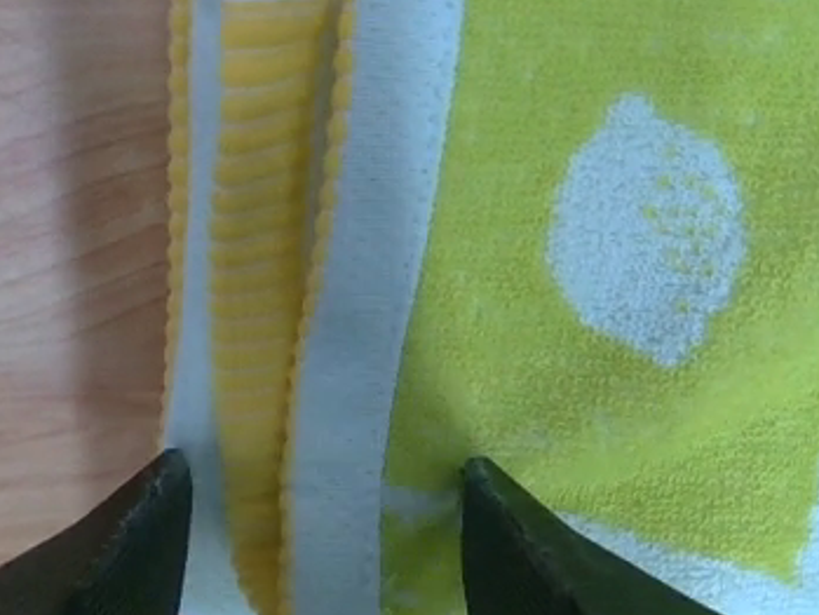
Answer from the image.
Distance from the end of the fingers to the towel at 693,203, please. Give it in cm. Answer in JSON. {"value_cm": 7}
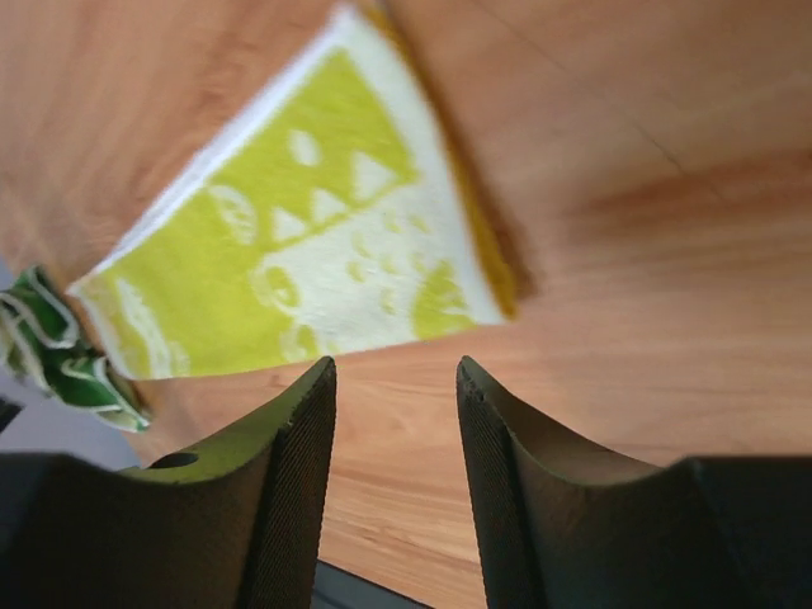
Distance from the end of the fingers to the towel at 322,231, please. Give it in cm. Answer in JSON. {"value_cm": 10}
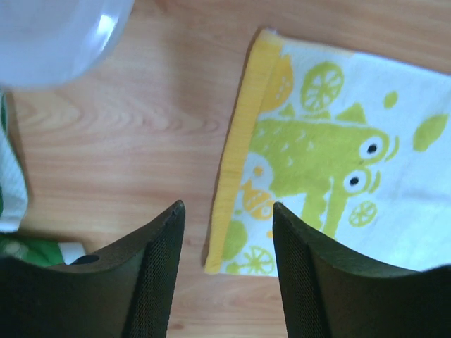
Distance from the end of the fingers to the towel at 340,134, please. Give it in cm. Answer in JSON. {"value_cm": 14}
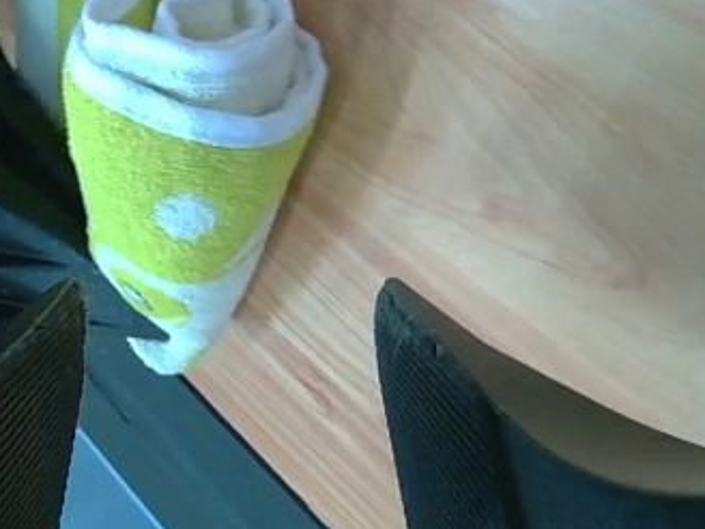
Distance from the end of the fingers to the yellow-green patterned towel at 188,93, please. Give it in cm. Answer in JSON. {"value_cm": 4}
